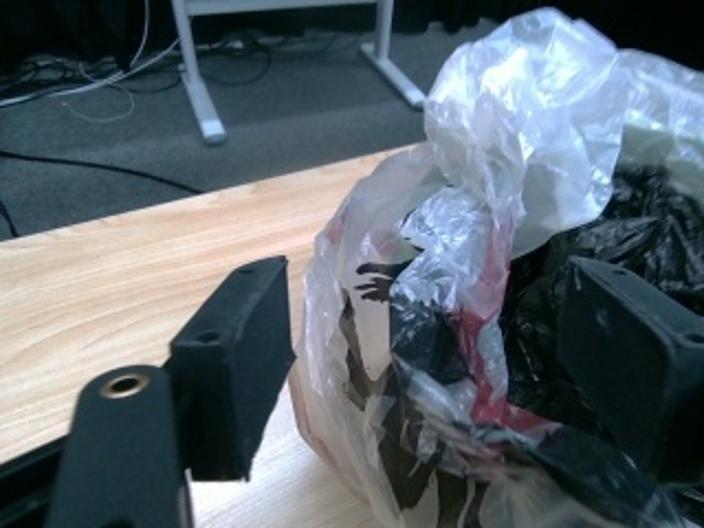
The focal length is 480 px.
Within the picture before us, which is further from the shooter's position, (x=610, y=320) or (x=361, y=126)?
(x=361, y=126)

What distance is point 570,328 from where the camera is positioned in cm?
9.4

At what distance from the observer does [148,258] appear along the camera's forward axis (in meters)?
0.40

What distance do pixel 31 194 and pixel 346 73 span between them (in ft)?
3.77

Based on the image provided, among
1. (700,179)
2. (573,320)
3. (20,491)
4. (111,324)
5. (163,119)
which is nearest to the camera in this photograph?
(20,491)

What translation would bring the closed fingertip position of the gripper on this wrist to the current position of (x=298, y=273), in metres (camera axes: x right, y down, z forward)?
(-0.060, 0.001, 0.288)

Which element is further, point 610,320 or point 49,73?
point 49,73

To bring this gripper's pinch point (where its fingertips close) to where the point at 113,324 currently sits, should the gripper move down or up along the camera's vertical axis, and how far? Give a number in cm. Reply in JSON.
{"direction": "down", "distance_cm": 3.7}

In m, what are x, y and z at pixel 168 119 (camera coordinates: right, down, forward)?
(-0.602, -0.474, 1.603)

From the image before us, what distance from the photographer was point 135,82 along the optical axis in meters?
1.74

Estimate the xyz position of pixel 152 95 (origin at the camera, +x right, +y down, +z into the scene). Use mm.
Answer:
(-688, -584, 1691)

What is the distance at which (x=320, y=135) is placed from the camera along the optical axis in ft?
5.25

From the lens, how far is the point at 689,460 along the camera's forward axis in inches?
2.63

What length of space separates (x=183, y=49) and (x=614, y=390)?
5.913 ft

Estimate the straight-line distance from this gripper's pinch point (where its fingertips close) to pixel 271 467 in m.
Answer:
0.23

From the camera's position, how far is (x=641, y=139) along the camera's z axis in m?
0.22

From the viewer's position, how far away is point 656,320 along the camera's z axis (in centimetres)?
7.0

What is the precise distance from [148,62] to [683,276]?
1.93 metres

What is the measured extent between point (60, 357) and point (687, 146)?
400 mm

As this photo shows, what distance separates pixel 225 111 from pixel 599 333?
1.73 meters

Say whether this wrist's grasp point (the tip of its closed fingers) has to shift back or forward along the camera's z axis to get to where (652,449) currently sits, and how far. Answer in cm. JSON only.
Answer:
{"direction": "back", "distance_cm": 4.4}

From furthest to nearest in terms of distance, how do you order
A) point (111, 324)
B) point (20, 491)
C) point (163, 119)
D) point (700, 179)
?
point (163, 119)
point (111, 324)
point (700, 179)
point (20, 491)

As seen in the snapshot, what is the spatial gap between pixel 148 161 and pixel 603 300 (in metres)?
1.56

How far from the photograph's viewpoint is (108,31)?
1657 mm

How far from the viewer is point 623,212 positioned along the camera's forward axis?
22.3cm

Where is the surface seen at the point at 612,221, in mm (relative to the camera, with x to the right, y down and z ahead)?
(123, -20, 217)

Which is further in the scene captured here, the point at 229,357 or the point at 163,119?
the point at 163,119
